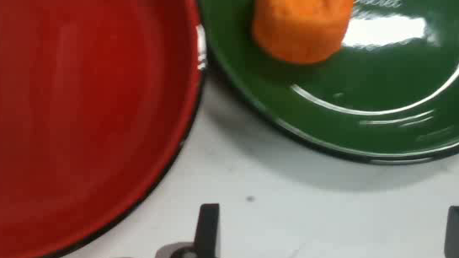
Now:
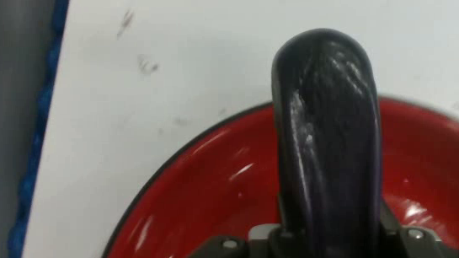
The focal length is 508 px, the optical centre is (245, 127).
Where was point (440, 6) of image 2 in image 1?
out of view
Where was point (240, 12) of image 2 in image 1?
out of view
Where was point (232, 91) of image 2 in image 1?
out of view
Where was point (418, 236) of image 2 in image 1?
on the gripper
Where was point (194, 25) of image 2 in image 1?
out of view
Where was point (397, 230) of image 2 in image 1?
on the gripper
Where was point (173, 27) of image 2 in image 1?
out of view
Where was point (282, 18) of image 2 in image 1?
out of view
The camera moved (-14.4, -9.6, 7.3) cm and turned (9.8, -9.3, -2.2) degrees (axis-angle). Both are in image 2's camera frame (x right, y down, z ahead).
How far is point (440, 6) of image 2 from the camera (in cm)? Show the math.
Match in image 1: out of view, so can't triangulate
Depth by eye: about 31.9 cm
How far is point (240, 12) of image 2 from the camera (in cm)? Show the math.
Match in image 1: out of view, so can't triangulate
Depth by eye: about 33.0 cm
